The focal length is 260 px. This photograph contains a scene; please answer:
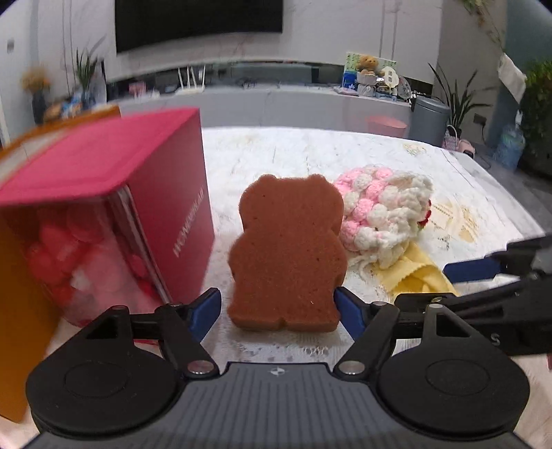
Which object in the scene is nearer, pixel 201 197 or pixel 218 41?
pixel 201 197

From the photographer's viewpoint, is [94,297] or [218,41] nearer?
[94,297]

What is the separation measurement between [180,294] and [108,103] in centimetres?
202.9

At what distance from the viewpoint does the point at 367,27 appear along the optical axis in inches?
48.46

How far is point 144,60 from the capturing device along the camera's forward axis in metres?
1.368

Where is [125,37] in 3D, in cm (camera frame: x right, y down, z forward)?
(-102.3, -132.9, 114.6)

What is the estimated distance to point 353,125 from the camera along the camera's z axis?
1.482 metres

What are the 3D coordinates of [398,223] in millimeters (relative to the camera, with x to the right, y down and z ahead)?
(99, -7, 189)

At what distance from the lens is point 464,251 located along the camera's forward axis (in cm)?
22.2

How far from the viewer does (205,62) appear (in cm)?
143.0

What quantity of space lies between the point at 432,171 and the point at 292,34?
151.8 centimetres

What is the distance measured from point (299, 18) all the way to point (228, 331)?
5.914ft

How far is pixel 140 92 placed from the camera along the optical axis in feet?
4.968

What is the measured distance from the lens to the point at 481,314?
0.099 m

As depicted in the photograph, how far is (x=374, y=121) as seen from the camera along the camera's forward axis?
1192 mm

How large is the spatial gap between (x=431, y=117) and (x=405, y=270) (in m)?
1.479

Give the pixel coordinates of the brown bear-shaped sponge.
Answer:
[287,252]

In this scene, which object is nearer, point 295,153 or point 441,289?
point 441,289
